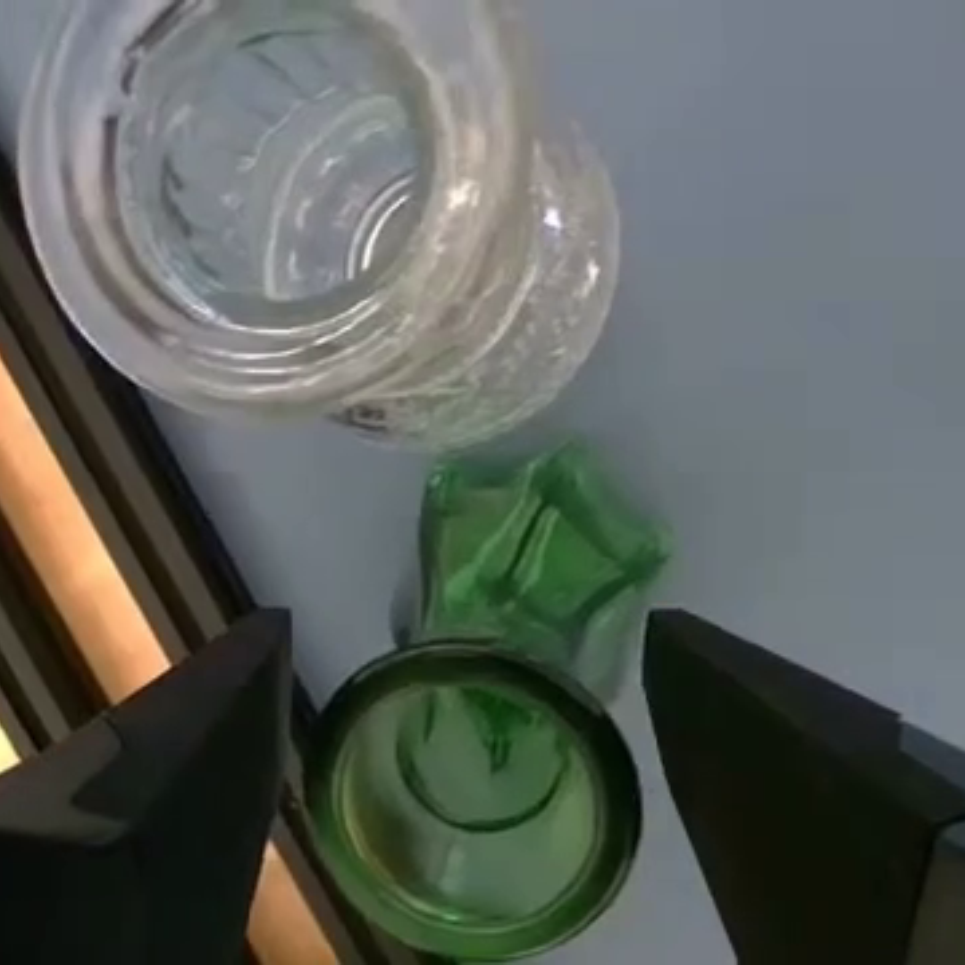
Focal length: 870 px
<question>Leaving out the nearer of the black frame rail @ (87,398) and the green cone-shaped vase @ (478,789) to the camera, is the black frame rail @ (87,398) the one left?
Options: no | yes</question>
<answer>yes</answer>
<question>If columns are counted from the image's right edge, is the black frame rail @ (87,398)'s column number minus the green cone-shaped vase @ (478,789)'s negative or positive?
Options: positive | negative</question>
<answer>positive</answer>
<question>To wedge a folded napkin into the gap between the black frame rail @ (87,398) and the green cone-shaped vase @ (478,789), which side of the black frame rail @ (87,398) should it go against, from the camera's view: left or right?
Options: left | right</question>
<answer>right</answer>
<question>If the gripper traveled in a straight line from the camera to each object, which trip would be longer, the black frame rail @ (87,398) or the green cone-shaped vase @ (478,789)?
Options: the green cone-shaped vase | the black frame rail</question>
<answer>the black frame rail</answer>
